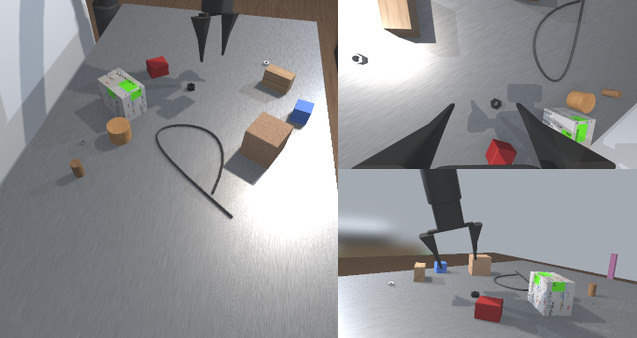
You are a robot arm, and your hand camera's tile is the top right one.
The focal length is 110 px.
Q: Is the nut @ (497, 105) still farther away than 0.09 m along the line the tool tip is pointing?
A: No
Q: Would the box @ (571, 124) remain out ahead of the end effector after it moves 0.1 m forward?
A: No
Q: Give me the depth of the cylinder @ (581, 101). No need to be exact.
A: The cylinder @ (581, 101) appears at a camera distance of 0.27 m.
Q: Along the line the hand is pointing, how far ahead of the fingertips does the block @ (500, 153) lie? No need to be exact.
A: Along where the gripper points, the separation between its tips and the block @ (500, 153) is 0.03 m.
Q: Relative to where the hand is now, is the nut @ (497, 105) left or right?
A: Relative to my fingers, the nut @ (497, 105) is on my right.
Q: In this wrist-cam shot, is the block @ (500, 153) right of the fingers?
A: Yes
